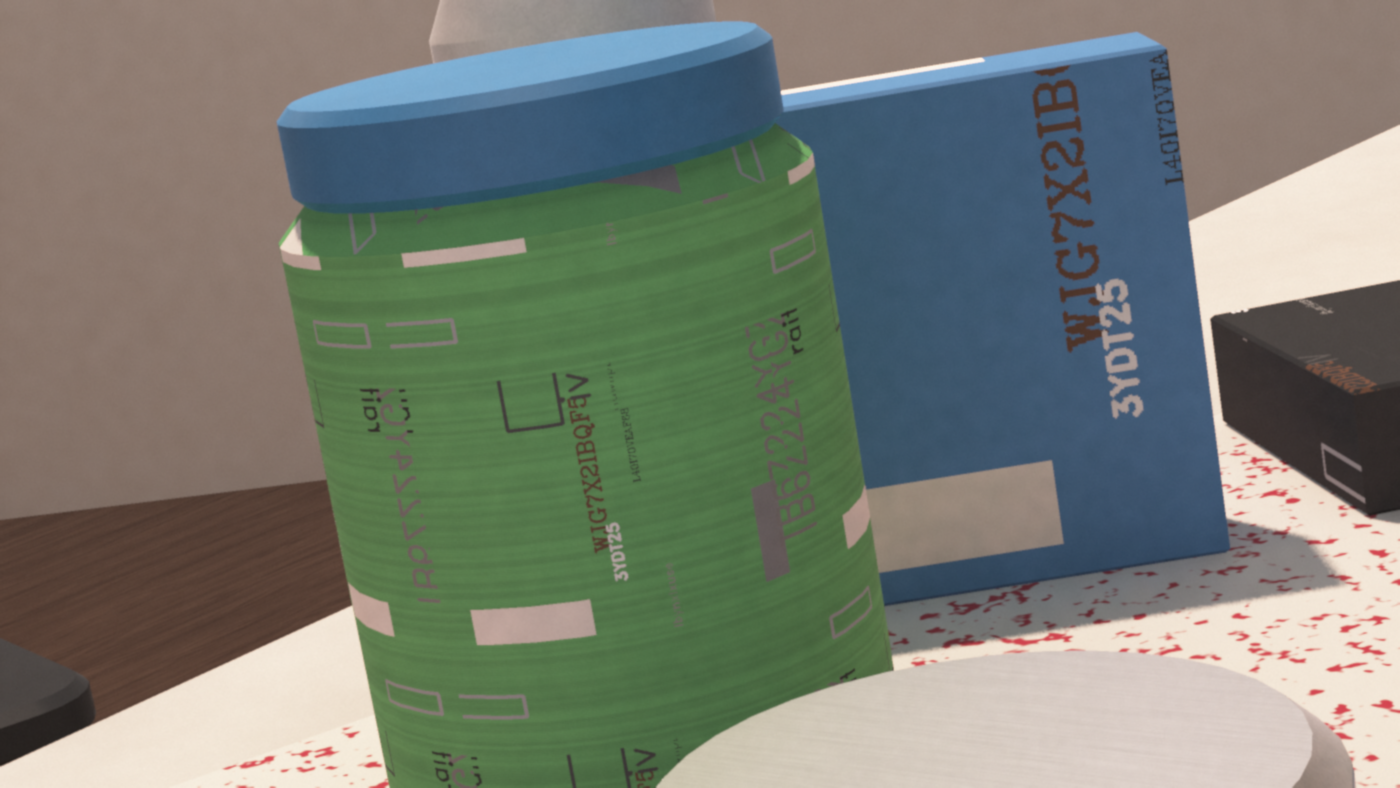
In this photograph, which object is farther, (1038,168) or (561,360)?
(1038,168)

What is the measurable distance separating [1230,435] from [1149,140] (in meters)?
0.115

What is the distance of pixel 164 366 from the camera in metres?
3.843

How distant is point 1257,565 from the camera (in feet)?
1.539

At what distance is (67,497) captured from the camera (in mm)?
3919

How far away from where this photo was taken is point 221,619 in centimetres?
319.6

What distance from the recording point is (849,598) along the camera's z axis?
390mm

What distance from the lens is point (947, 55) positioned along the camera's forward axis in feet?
11.654

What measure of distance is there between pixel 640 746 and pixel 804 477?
0.150ft

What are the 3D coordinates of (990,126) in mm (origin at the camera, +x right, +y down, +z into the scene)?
(51, -47, 462)

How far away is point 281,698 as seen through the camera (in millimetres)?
498

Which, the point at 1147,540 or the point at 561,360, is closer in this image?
the point at 561,360

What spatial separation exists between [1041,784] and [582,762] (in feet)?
0.323

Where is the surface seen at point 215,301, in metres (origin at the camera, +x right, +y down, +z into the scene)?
(-0.706, -0.135, 3.806)

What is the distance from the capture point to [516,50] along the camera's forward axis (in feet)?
1.386

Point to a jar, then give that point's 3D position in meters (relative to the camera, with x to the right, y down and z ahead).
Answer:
(579,404), at (-0.017, 0.001, 0.363)

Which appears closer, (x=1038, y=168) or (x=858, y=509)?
(x=858, y=509)

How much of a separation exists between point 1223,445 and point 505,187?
0.239 m
